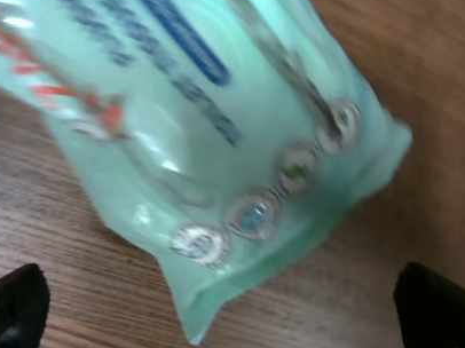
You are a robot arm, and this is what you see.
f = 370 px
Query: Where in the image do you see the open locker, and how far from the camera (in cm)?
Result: I can't spot any open locker.
